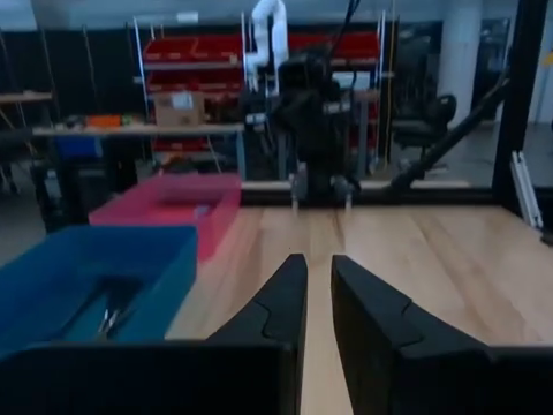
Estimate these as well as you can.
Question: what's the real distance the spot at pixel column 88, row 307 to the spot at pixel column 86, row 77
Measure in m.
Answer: Straight line: 3.971 m.

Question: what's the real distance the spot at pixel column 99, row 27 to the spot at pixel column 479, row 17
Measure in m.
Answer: Straight line: 4.007 m.

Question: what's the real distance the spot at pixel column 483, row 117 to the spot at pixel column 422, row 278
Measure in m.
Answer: Straight line: 0.389 m.

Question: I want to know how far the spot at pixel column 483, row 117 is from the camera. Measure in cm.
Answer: It's roughly 68.0 cm from the lens.

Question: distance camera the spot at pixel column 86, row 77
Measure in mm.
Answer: The camera is 3766 mm from the spot at pixel column 86, row 77.

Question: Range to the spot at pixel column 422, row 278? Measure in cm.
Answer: Approximately 47.2 cm.

